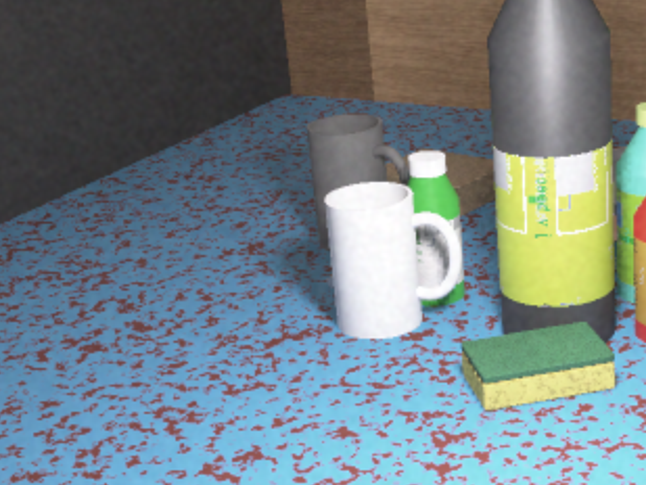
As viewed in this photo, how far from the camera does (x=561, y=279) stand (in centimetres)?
100.3

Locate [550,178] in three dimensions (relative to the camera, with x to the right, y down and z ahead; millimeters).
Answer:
(162, -46, 977)

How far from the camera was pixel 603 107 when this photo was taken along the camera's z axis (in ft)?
3.193

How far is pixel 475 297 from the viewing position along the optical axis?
114.3 centimetres

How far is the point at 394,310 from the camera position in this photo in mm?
1079

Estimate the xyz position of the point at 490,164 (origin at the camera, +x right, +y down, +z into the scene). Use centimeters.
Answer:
(16.8, -7.9, 138.0)

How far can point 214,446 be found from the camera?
947 mm

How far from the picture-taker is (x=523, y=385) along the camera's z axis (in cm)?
94.8

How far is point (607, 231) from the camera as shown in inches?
39.68

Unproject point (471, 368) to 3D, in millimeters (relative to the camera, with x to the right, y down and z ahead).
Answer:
(106, 90, 974)

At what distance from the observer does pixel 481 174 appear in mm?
1351

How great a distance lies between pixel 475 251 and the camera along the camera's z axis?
1242 mm
